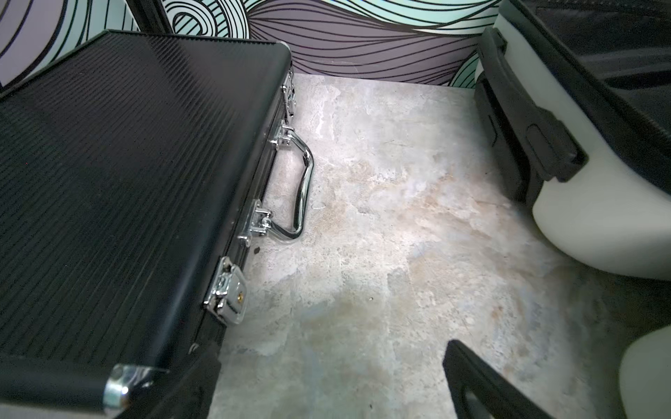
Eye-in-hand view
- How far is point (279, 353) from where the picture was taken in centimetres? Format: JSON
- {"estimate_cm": 14.4}
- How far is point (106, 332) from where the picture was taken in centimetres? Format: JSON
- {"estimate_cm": 9.4}
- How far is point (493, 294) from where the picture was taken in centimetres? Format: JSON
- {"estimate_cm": 17.1}
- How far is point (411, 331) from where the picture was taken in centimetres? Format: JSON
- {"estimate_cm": 15.4}
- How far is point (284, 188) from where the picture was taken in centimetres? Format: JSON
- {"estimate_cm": 21.7}
